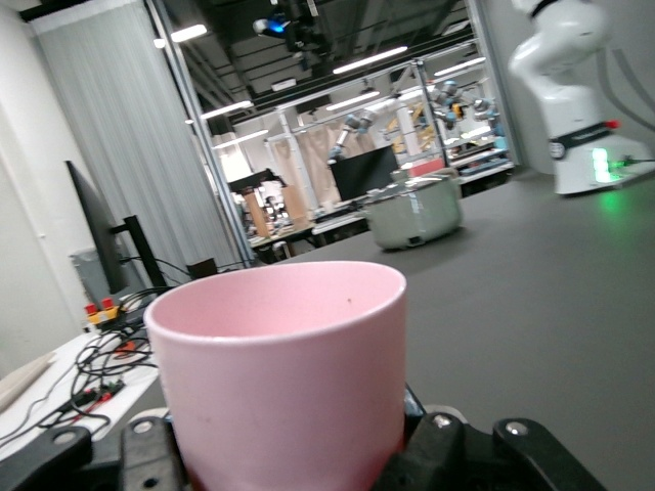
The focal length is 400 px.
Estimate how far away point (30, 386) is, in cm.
96.7
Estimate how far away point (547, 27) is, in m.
0.850
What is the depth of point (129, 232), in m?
1.172
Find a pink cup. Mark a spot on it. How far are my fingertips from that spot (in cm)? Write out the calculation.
Where the fingertips would meet: pixel (306, 399), depth ≈ 16.4 cm
Pink cup: pixel (280, 358), depth ≈ 7.8 cm
Ahead = object depth − fingertip depth = 7.8 − 16.4 = -8.6 cm
Right of the fingertips ≈ 0.0 cm
Down from the fingertips ≈ -4.1 cm
Straight-line distance = √(ahead² + right² + down²) = √((-8.6)² + 0.0² + (-4.1)²) = 9.5 cm
